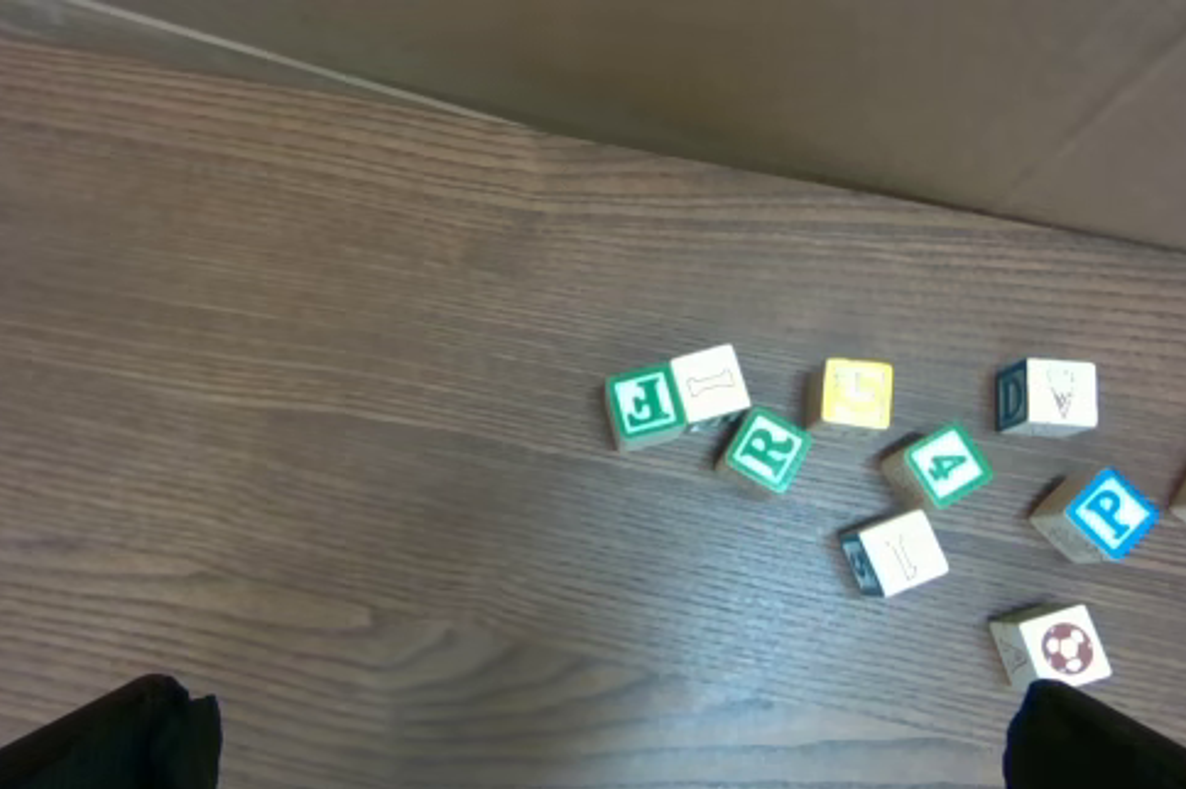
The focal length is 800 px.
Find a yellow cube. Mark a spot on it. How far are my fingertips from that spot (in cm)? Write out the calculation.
Where the fingertips would meet: pixel (574, 724), depth: about 9.5 cm
Yellow cube: pixel (851, 388), depth: about 35.6 cm
Ahead = object depth - fingertip depth = 35.6 - 9.5 = 26.1 cm
Right of the fingertips: about 12.1 cm
Down from the fingertips: about -5.8 cm
Straight-line distance = sqrt(ahead^2 + right^2 + down^2) = sqrt(26.1^2 + 12.1^2 + (-5.8)^2) = 29.3 cm
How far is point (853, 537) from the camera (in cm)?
35.2
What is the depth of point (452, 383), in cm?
39.1
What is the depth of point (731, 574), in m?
0.37
